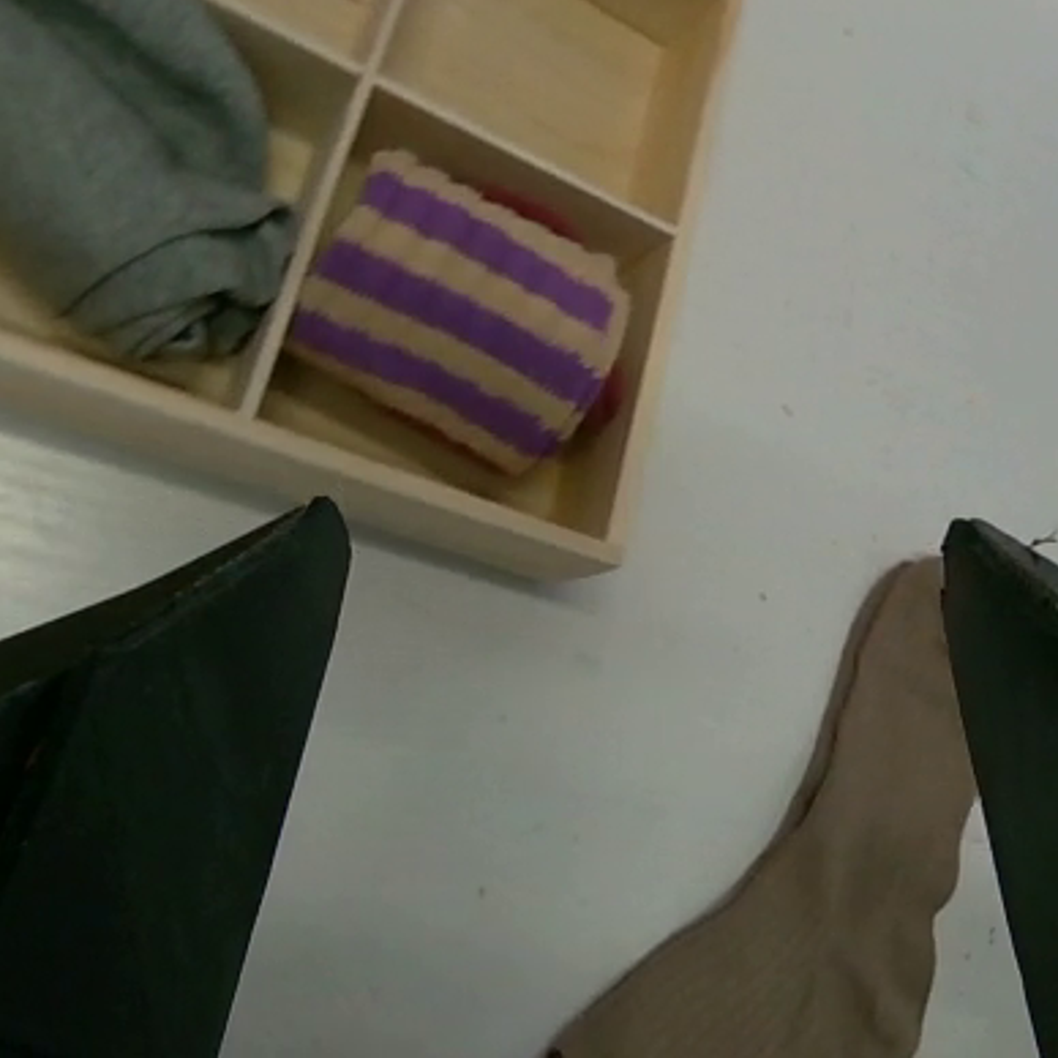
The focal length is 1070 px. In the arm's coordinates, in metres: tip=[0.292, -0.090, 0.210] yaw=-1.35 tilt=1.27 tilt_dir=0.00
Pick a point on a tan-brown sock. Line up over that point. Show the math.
Tan-brown sock: at (811, 963)
Spot straight below the gripper: (278, 646)
Error right in the image ≈ 0.192 m
Error up in the image ≈ -0.096 m
Image right, in the arm's axes = (cos(yaw), sin(yaw)) = (cos(-1.35), sin(-1.35)) = (0.219, -0.976)
Image up, in the arm's axes = (-sin(yaw), cos(yaw)) = (0.976, 0.219)
Move = error right × image right + error up × image up = 0.192 × (0.219, -0.976) + (-0.096) × (0.976, 0.219) = (-0.052, -0.208) m
Goal = tip + move = (0.292, -0.090) + (-0.052, -0.208) = (0.240, -0.298) m
Distance to move = √((-0.052)² + (-0.208)²) = 0.214 m
Lined up before moving (within 0.02 m)? 0.214 ≥ 0.02, so no
